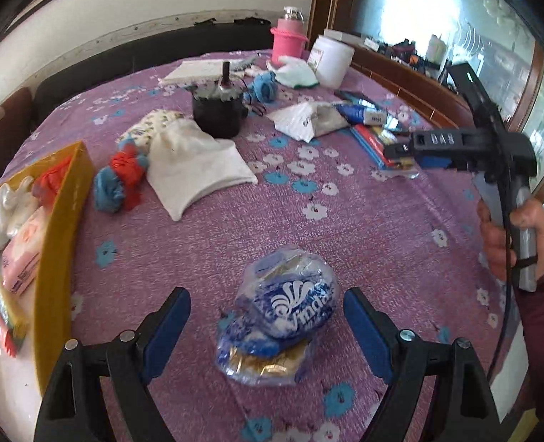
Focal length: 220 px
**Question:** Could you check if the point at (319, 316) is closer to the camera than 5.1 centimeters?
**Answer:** No

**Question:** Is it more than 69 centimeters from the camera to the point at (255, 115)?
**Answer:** No

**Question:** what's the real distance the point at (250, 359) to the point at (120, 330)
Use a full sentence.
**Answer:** The direct distance between the point at (250, 359) and the point at (120, 330) works out to 9 centimeters.

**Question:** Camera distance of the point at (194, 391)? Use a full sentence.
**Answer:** The depth of the point at (194, 391) is 9 centimeters.

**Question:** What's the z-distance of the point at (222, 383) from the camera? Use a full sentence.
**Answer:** Seen from the camera, the point at (222, 383) lies at a depth of 10 centimeters.

